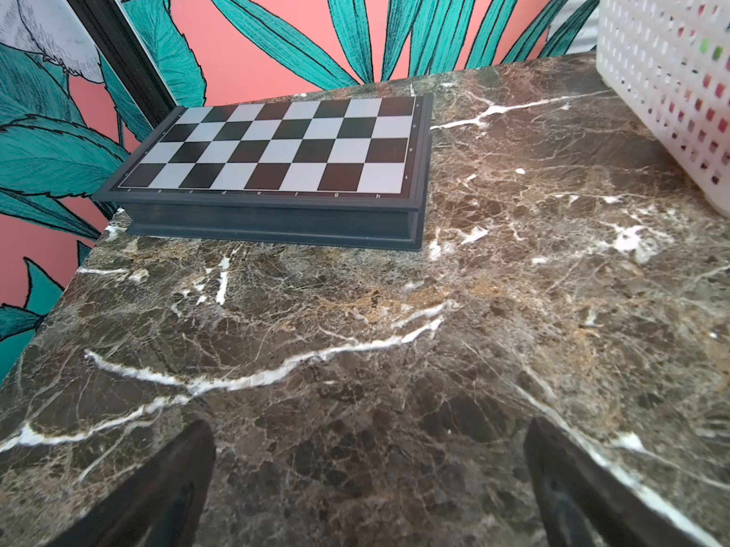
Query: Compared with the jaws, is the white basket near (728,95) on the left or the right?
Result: right
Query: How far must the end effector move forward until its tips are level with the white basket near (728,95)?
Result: approximately 126 millimetres
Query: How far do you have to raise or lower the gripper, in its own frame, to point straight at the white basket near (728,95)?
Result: 83 millimetres up
